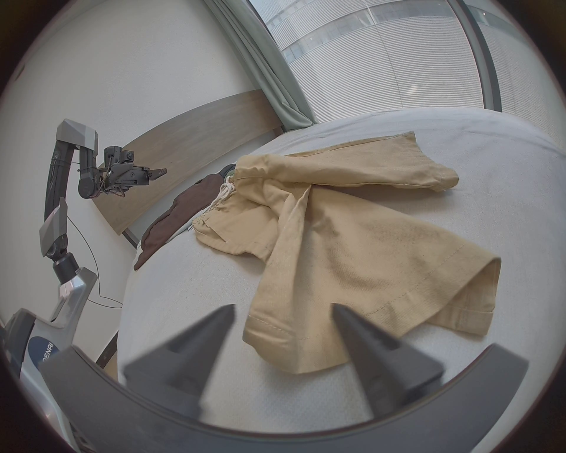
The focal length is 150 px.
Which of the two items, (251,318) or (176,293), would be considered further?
(176,293)

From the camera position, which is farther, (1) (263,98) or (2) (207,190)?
(1) (263,98)

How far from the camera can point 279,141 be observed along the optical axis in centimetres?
89.5

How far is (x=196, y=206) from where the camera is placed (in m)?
0.418

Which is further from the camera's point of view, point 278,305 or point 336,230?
point 336,230

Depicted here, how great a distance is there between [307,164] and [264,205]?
0.105m

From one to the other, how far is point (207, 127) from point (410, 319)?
1.221 meters

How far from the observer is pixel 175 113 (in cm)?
71.7

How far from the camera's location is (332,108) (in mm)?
1015

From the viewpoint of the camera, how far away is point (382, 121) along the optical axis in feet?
1.453

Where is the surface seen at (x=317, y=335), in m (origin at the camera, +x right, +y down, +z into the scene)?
(0.022, 0.069, 0.083)

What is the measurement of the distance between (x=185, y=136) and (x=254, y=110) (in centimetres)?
60.4

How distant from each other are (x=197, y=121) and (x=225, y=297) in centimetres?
113.0

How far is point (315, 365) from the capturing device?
69 millimetres

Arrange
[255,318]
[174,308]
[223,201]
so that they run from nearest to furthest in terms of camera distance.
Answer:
1. [255,318]
2. [174,308]
3. [223,201]

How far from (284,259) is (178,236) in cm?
39.8

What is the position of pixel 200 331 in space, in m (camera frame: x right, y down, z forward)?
(-0.044, 0.056, 0.066)

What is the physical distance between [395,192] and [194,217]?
45.0 cm

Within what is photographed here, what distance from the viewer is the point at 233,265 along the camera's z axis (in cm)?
17.7

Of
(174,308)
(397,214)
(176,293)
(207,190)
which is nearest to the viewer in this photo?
(397,214)

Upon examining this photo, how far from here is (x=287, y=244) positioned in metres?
0.098

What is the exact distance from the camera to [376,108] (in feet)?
2.657

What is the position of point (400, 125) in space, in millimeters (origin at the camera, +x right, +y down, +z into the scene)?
(353, -304, 334)
